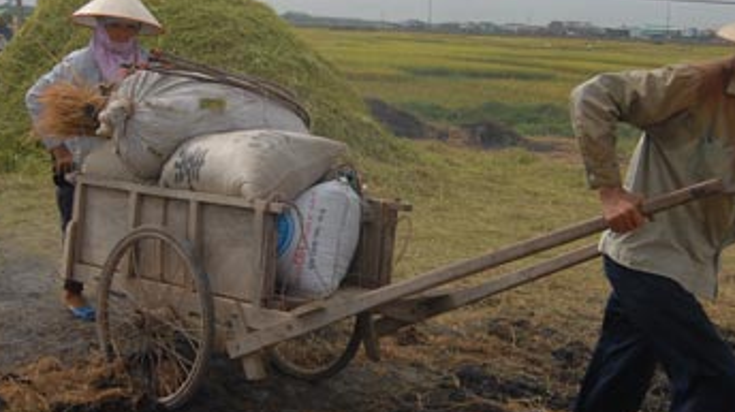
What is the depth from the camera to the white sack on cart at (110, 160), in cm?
455.5
